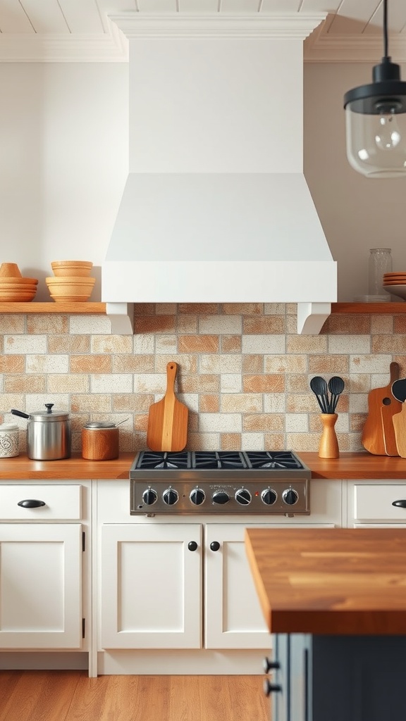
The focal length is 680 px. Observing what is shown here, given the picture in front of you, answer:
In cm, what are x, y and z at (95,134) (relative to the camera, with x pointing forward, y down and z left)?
(346, -115, 55)

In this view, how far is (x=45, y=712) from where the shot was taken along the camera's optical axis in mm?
2689

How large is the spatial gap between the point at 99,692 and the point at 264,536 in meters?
1.53

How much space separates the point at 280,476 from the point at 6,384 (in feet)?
4.92

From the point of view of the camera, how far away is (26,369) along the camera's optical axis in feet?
11.4

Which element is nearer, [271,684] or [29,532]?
[271,684]

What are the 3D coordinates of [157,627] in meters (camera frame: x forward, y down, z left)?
(2.95, 1.16, 0.20)

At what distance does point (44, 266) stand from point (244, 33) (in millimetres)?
1479

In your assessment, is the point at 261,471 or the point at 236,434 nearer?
the point at 261,471

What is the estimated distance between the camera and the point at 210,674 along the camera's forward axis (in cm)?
302

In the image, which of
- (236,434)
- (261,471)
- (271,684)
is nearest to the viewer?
(271,684)

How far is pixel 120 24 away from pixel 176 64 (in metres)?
0.30

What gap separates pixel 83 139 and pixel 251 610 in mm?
2418

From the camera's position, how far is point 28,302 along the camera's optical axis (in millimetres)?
3246

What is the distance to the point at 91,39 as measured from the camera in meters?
3.36

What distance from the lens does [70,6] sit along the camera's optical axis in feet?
9.95

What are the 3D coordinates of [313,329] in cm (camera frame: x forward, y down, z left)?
(331, -15, -54)

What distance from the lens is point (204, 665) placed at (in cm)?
301

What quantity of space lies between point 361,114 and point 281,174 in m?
1.64

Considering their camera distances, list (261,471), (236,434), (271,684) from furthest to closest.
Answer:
(236,434) → (261,471) → (271,684)

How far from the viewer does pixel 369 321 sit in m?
3.48

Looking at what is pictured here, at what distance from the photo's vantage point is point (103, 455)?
10.4 feet
